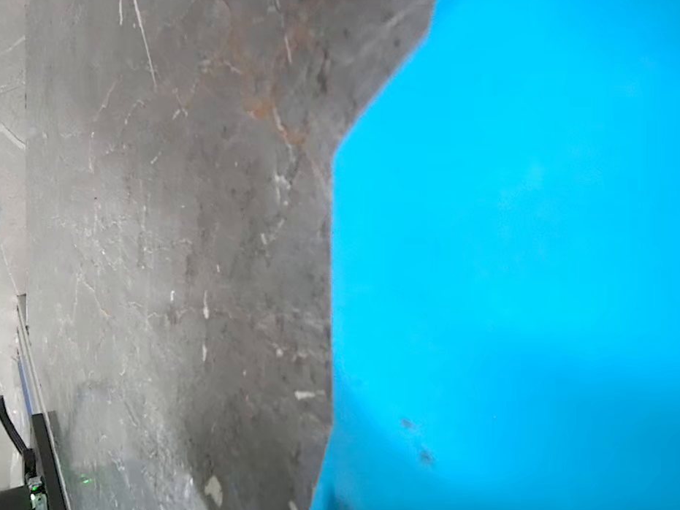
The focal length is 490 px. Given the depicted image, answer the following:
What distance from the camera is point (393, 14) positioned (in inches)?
3.26

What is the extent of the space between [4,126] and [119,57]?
1.451 feet

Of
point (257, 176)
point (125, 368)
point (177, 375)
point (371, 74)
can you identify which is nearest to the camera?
point (371, 74)

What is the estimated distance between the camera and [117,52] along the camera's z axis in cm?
21.5

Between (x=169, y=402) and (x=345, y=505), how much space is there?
0.103m

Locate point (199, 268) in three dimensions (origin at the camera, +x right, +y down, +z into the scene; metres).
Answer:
(-0.043, 0.004, 0.148)

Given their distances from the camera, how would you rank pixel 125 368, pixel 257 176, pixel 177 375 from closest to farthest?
1. pixel 257 176
2. pixel 177 375
3. pixel 125 368

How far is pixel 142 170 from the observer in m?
0.191

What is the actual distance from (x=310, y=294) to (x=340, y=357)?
1.6 cm

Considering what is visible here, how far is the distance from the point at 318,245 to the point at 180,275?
0.079 metres

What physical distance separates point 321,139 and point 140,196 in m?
0.119

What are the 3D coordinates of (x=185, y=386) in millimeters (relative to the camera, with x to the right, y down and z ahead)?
(-52, 41, 160)

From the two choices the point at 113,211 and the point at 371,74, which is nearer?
the point at 371,74

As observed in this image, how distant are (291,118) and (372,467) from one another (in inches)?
2.69

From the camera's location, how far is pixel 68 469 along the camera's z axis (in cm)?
35.3

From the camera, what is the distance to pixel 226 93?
13.2cm

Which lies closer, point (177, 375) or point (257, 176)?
point (257, 176)

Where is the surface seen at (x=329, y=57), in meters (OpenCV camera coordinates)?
(-0.002, -0.035, 0.097)

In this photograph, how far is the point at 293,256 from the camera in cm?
10.8

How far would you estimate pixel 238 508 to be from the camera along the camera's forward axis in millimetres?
131

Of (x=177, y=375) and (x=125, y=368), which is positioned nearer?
(x=177, y=375)

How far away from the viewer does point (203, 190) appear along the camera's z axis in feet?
0.477

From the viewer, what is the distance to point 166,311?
0.566 feet
